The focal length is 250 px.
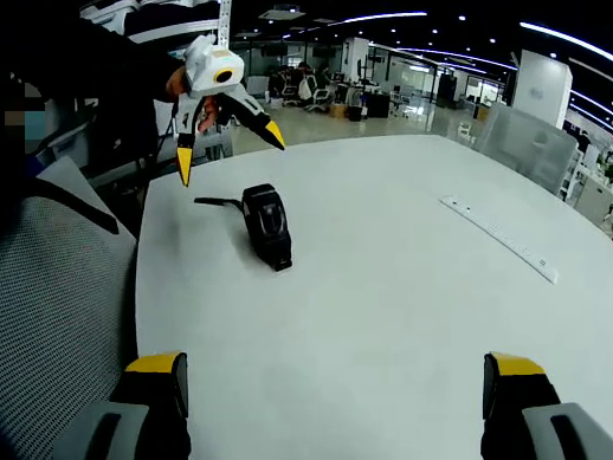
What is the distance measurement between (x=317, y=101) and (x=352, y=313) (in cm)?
532.4

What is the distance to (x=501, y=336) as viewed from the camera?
21.9 centimetres

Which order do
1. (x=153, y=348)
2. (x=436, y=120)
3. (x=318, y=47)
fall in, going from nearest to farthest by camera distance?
(x=153, y=348), (x=436, y=120), (x=318, y=47)

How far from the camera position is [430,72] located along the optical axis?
4888 millimetres

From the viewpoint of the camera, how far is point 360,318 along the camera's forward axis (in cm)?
26.1

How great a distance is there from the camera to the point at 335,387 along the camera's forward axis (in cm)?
19.8

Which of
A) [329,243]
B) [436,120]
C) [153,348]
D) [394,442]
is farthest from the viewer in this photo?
[436,120]

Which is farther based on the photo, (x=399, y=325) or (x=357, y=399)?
(x=399, y=325)

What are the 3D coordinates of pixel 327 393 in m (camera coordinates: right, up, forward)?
(0.016, -0.148, 0.194)

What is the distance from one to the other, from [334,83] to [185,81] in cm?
521.3

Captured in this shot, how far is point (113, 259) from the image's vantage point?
0.306 metres

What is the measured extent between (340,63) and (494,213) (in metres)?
6.505

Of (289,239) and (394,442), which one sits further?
(289,239)

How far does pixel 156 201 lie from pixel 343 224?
0.407m

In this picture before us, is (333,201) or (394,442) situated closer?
(394,442)

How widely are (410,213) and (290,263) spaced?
251mm

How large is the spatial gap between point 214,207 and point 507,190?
2.535 ft

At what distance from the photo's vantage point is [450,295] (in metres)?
0.281

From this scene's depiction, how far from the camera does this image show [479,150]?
3.008 feet

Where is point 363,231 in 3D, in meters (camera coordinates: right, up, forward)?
(0.091, -0.002, 0.391)

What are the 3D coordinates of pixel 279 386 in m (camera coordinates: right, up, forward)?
(-0.027, -0.144, 0.200)

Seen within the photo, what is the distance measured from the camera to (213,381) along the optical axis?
20.0 centimetres

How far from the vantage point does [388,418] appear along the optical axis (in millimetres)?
168
